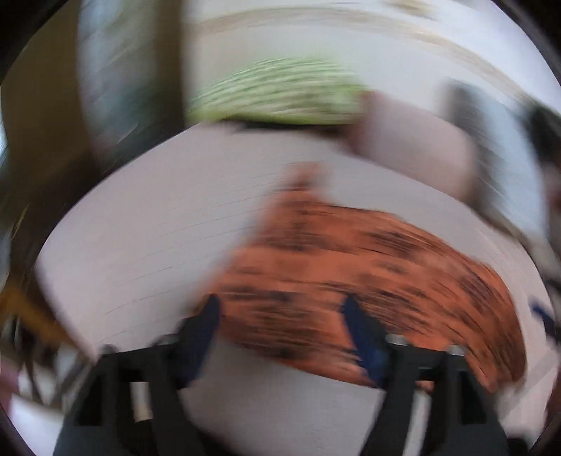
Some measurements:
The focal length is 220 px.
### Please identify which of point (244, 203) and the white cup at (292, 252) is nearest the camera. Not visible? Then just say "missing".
missing

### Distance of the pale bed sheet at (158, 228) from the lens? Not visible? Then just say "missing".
31.2 cm

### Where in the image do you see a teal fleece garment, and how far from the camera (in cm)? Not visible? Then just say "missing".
missing

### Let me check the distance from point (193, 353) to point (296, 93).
57.7 cm

